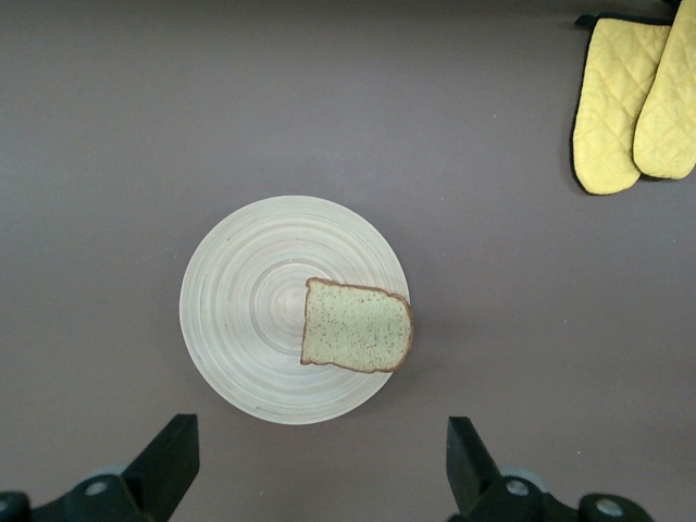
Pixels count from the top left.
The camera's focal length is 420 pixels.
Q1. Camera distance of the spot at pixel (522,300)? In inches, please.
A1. It's roughly 23.0 in from the lens.

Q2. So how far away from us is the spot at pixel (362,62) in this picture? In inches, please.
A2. It's roughly 21.9 in from the lens.

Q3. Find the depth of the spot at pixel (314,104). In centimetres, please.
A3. Roughly 56.2 cm from the viewpoint.

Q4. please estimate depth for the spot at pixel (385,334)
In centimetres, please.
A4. Estimated at 53.5 cm.

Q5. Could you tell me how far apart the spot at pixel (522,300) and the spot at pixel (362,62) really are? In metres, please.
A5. About 0.390 m, straight-line.

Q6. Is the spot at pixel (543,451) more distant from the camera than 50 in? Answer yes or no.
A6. No.

